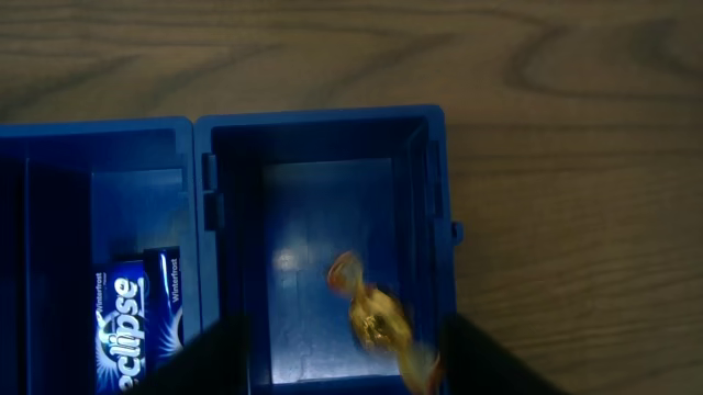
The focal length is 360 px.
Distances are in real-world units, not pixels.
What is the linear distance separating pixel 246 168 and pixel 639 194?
0.249m

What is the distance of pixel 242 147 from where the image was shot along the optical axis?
171 mm

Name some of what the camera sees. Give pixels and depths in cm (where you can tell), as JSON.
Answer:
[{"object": "tray", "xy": [319, 113], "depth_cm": 14.5}, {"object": "gold-wrapped candy", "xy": [371, 316]}]

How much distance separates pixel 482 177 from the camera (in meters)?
0.230

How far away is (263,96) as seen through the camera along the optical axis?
0.226 metres

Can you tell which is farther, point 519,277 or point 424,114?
point 519,277

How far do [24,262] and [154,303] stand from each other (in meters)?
0.060

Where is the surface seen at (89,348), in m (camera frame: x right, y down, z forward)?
(-0.145, 0.082, 0.199)

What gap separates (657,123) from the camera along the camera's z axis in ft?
0.780

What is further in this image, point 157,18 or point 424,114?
point 157,18

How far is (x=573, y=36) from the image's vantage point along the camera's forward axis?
23.8cm

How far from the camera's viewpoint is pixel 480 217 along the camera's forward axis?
228 millimetres

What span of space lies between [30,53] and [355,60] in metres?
0.200

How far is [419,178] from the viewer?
16.1cm

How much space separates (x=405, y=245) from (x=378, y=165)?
5.6 centimetres

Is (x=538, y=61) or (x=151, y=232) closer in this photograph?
(x=151, y=232)

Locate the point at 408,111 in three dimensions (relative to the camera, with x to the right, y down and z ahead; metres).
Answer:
(0.024, -0.036, 0.145)

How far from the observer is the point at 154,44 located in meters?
0.224
